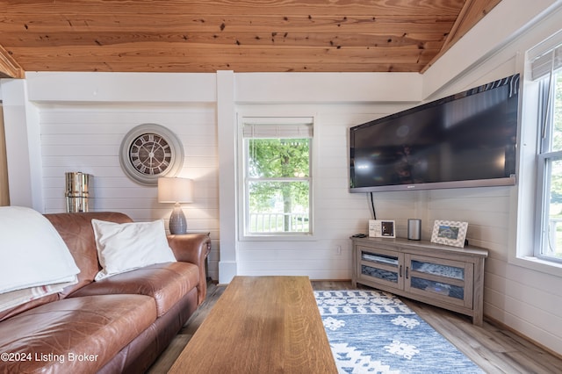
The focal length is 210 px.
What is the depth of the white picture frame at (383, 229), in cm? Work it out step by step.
Edges: (368, 227), (395, 228)
Physical span ≈ 32.0 cm
Apparent span = sqrt((395 - 368)^2 + (228 - 227)^2) = 27 px
Depth = focal length * physical span / apparent span = 210 * 32.0 / 27 = 248.9 cm
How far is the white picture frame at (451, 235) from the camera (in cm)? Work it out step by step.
Edges: (432, 229), (466, 235)
Physical span ≈ 33.0 cm
Apparent span = sqrt((466 - 432)^2 + (235 - 229)^2) = 35 px
Depth = focal length * physical span / apparent span = 210 * 33.0 / 35 = 198.0 cm
